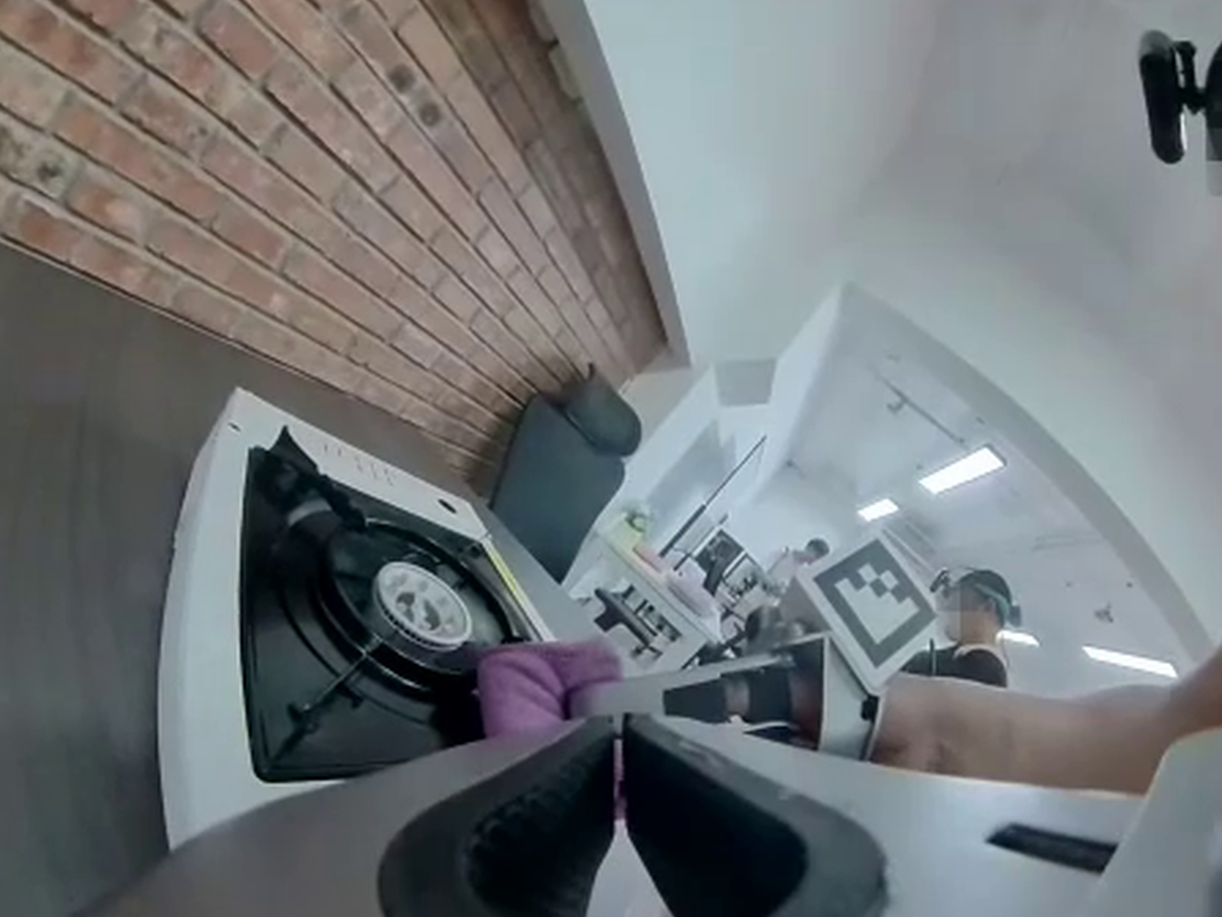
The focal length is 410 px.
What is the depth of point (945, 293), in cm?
124.3
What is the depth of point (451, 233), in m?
0.61
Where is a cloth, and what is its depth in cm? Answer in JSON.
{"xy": [544, 689], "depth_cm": 19.2}
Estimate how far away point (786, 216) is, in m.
1.11
